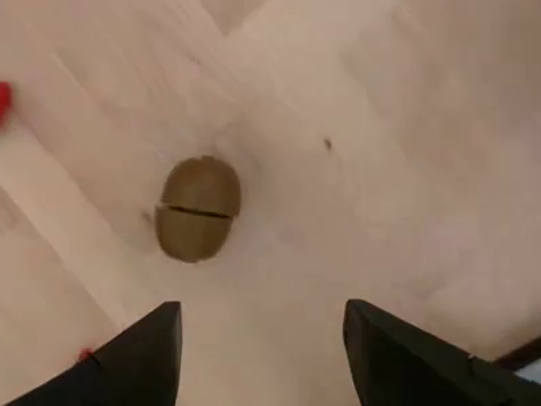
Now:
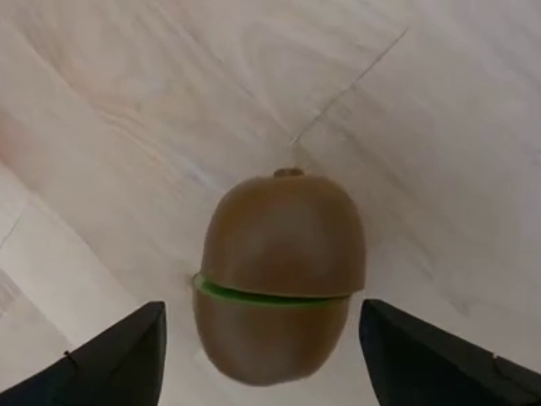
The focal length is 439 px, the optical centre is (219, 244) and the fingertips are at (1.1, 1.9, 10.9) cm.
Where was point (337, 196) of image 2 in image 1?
[231, 173]
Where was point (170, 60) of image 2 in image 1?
[149, 89]
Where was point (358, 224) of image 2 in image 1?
[239, 187]
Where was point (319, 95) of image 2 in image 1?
[226, 120]
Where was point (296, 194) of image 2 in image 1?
[211, 170]
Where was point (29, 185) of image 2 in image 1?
[47, 148]
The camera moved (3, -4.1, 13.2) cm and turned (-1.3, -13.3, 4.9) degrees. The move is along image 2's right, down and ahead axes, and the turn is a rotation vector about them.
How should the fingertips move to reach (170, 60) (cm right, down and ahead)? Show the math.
Same point in image 1: (149, 89)
Lens distortion: small
Without the rotation = (149, 89) rotated by (1.3, 13.3, -4.9) degrees = (238, 82)
Disparity in x = 238 - 170 = 68 px
Pixels from centre = 238 - 219 = 19 px
Depth = (focal length · move right - pixels from centre · move ahead) / disparity = (439 · 3 - 19 · 13.2) / 68 = (1317 - 250.8) / 68 = 1066.2 / 68 = 15.7 cm
Right of the camera = (x - centre x) · depth / focal length = (170 - 219) · 15.7 / 439 = -1.8 cm
Down from the camera = (y - centre y) · depth / focal length = (60 - 244) · 15.7 / 439 = -6.6 cm
Offset = (right, down, depth) - fingertips = (-1.8, -6.6, 15.7) - (1.1, 1.9, 10.9) = (-2.9, -8.5, 4.8) cm
If I closed now, would that point be between the fingertips? no
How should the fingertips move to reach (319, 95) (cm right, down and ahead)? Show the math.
Same point in image 1: (226, 120)
Lens distortion: small
Without the rotation = (226, 120) rotated by (1.3, 13.3, -4.9) degrees = (319, 101)
Disparity in y = 101 - 95 = 6 px, too small to triangulate
Estimated depth ≈ 14.2 cm
Right of the camera = (x - centre x) · depth / focal length = (319 - 219) · 14.2 / 439 = 3.2 cm
Down from the camera = (y - centre y) · depth / focal length = (95 - 244) · 14.2 / 439 = -4.8 cm
Offset = (right, down, depth) - fingertips = (3.2, -4.8, 14.2) - (1.1, 1.9, 10.9) = (2.1, -6.7, 3.3) cm
If I closed now, would that point be between the fingertips? no
